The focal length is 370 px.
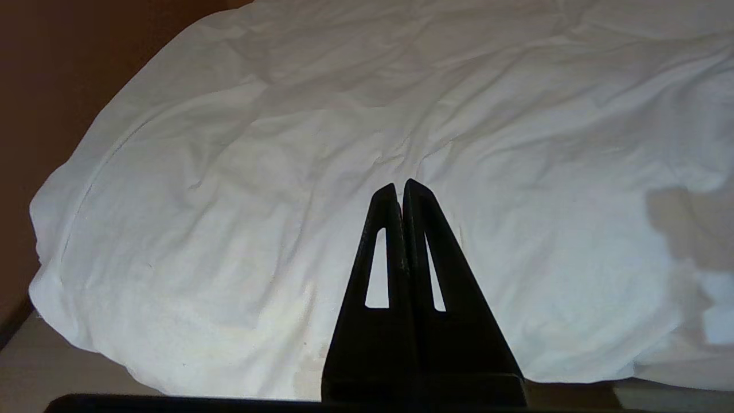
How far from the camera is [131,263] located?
18.93 inches

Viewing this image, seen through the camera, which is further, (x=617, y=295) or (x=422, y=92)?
(x=422, y=92)

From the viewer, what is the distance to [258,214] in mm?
445

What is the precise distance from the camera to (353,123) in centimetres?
48.2

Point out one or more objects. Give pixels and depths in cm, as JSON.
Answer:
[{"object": "duvet", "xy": [230, 201], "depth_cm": 46.1}]

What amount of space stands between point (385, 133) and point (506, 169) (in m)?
0.151

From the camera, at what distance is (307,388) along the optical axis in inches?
18.15

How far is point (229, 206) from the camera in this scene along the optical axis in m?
0.459

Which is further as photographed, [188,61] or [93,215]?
[188,61]

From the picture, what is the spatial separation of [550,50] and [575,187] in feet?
0.962

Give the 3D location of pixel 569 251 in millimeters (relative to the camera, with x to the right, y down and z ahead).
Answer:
(198, 38, 362)

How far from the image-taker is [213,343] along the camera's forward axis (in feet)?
1.601

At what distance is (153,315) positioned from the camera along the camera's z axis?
0.486m

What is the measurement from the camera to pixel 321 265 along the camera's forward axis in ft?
1.331

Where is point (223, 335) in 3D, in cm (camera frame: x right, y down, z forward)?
(-18.4, 15.8, 47.7)

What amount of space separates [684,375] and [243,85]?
0.691 metres

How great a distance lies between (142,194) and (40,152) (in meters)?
0.964

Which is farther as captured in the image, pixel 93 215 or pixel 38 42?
pixel 38 42
